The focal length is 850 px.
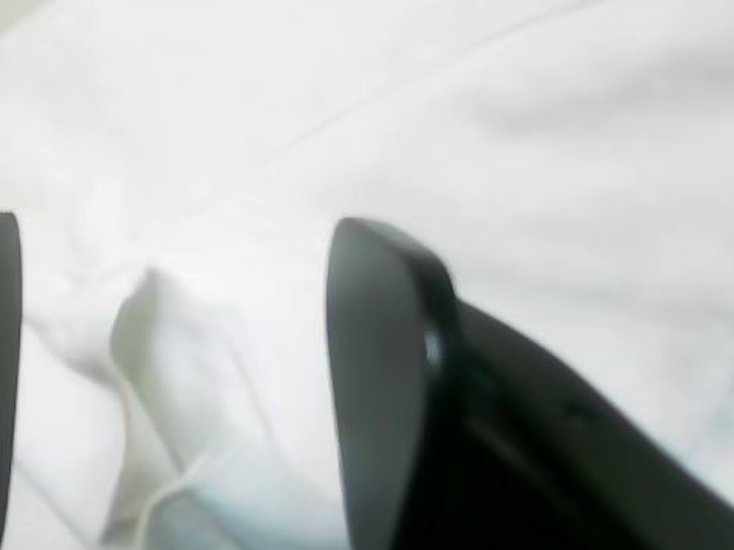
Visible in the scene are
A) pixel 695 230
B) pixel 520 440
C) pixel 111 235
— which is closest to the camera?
pixel 520 440

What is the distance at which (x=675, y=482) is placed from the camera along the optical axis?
2.90 inches

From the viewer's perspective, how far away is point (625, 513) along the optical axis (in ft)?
0.225

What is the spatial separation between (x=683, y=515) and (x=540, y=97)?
0.144 metres

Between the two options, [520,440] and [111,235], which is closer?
[520,440]

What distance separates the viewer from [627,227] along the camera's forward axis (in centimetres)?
19.2

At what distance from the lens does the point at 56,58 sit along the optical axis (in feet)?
0.894

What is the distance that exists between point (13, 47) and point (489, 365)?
25.4 centimetres

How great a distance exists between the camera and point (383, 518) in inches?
3.67

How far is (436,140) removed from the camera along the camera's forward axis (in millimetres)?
212

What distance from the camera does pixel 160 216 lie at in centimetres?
24.8

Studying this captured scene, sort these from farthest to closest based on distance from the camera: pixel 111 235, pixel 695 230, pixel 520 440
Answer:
pixel 111 235, pixel 695 230, pixel 520 440

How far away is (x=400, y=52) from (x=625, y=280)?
0.076 m

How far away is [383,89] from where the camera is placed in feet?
0.718

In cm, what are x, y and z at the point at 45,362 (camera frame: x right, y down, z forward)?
(-10.3, 2.8, 26.1)

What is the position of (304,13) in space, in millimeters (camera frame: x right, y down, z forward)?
(-18, -68, 231)

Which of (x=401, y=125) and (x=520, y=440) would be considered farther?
(x=401, y=125)

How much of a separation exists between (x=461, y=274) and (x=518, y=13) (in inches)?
2.30

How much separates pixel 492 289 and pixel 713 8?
6.8 cm

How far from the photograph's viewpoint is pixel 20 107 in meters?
0.279

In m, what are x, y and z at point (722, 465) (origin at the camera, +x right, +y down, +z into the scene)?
(0.066, 0.037, 0.180)

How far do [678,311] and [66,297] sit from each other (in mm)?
171
